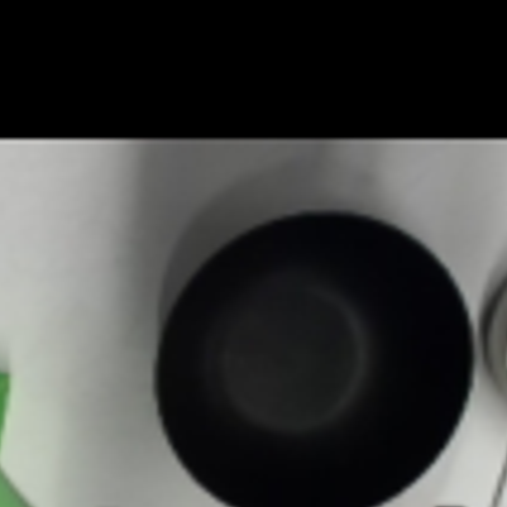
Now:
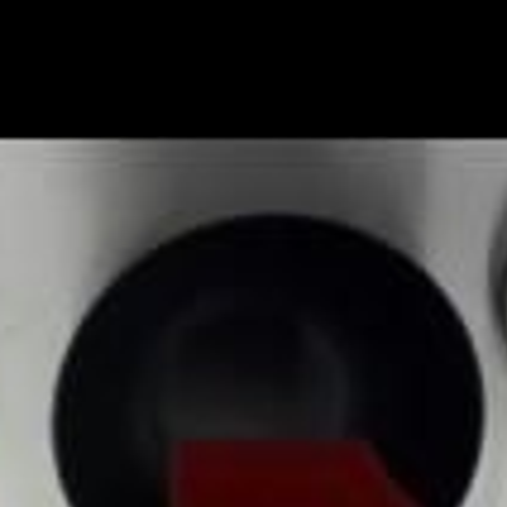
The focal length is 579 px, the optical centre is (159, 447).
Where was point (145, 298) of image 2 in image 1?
[240, 258]
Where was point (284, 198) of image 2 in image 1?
[351, 207]
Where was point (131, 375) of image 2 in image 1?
[208, 317]
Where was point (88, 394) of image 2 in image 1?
[182, 321]
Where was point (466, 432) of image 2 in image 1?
[451, 404]
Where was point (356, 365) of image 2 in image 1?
[375, 346]
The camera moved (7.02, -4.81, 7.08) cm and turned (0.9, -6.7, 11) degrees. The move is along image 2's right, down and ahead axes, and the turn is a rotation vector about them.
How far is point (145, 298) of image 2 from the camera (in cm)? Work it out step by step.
Match in image 1: (240, 258)
Lens distortion: small
Without the rotation = (240, 258) rotated by (-0.9, 6.7, -11) degrees = (272, 246)
Parallax in x = 272 - 145 = 127 px
Pixels from centre = 272 - 159 = 113 px
Depth = (focal length * move right - pixels from centre * move ahead) / parallax = (579 * 7.02 - 113 * 7.08) / 127 = (4064.58 - 800.04) / 127 = 3264.54 / 127 = 25.7 cm
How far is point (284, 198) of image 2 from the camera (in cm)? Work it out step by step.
Match in image 1: (351, 207)
Lens distortion: small
Without the rotation = (351, 207) rotated by (-0.9, 6.7, -11) degrees = (376, 168)
Parallax in x = 376 - 284 = 92 px
Pixels from centre = 376 - 159 = 217 px
Depth = (focal length * move right - pixels from centre * move ahead) / parallax = (579 * 7.02 - 217 * 7.08) / 92 = (4064.58 - 1536.36) / 92 = 2528.22 / 92 = 27.5 cm
